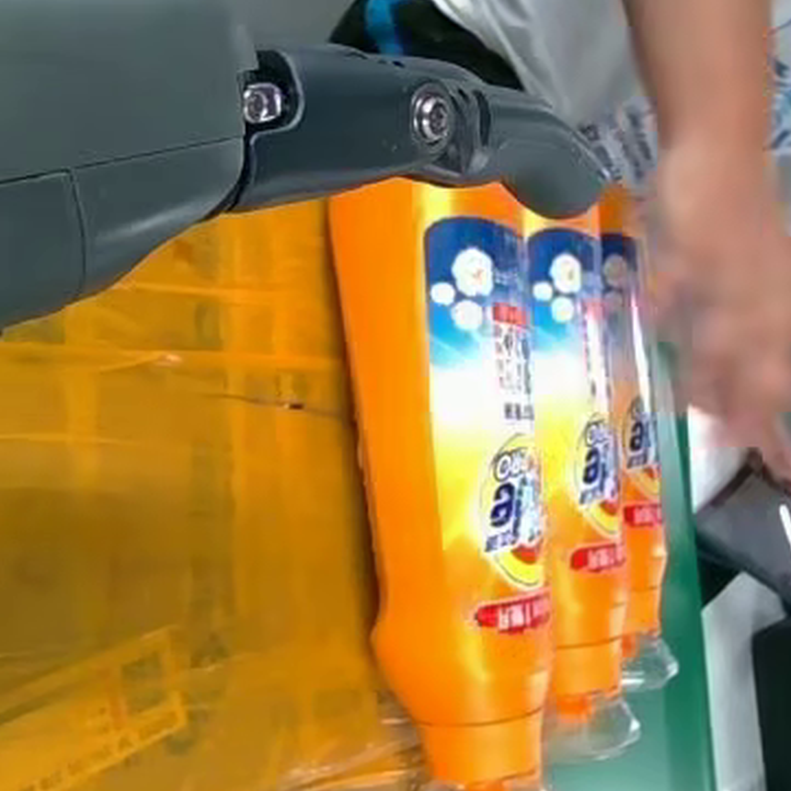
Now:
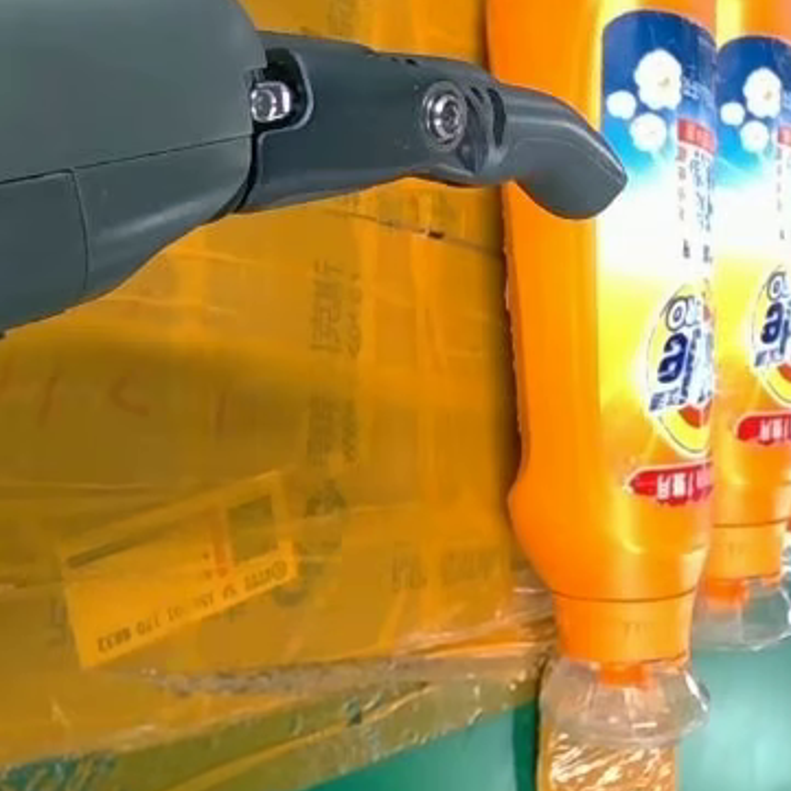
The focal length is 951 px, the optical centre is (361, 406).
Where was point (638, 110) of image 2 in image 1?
[457, 298]
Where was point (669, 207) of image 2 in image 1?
[489, 377]
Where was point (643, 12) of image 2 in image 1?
[457, 218]
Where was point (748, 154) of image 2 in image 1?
[558, 324]
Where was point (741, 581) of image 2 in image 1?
[586, 697]
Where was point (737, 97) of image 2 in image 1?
[545, 277]
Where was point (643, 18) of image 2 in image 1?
[457, 223]
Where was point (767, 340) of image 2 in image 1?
[588, 481]
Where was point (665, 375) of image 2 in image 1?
[496, 520]
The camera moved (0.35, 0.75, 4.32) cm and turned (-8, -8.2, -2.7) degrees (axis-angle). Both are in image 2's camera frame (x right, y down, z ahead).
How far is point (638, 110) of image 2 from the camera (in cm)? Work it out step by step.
Match in image 1: (457, 298)
Lens distortion: small
With the camera's turn undone = (457, 298) rotated by (8, 8.2, 2.7) degrees = (611, 164)
Shift in y = 164 - 110 = 54 px
Pixels from centre = 164 - 406 = -242 px
Depth = (focal length * move down - pixels from centre * move ahead) / shift = (951 * 0.75 - (-242) * 4.32) / 54 = (713.25 - (-1045.44)) / 54 = 1758.69 / 54 = 32.6 cm
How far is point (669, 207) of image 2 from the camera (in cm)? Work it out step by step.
Match in image 1: (489, 377)
Lens distortion: small
With the camera's turn undone = (489, 377) rotated by (8, 8.2, 2.7) degrees = (639, 249)
Shift in y = 249 - 207 = 42 px
Pixels from centre = 249 - 406 = -157 px
Depth = (focal length * move down - pixels from centre * move ahead) / shift = (951 * 0.75 - (-157) * 4.32) / 42 = (713.25 - (-678.24)) / 42 = 1391.49 / 42 = 33.1 cm
